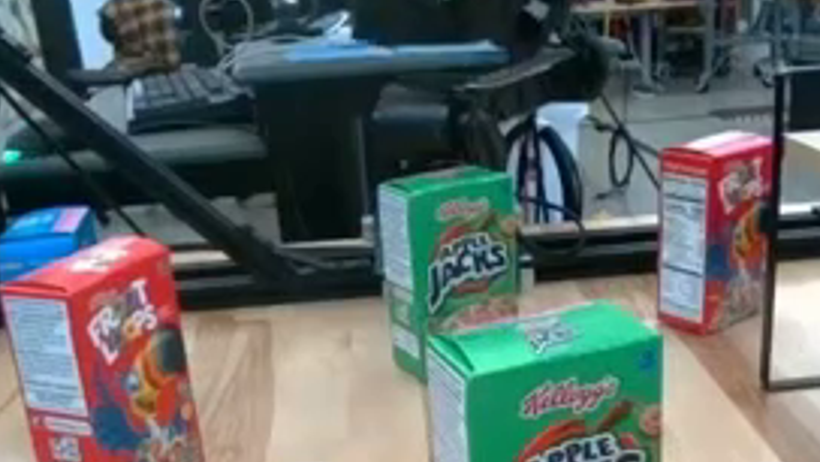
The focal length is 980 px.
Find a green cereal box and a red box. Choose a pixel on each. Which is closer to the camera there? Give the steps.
Green cereal box: pixel (544, 385), depth ≈ 31.7 cm
Red box: pixel (88, 309), depth ≈ 43.5 cm
Comparison: 31.7 < 43.5
Closer to the camera: green cereal box
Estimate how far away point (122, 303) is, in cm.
45.3
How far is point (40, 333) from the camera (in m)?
0.44
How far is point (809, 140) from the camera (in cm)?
48.5
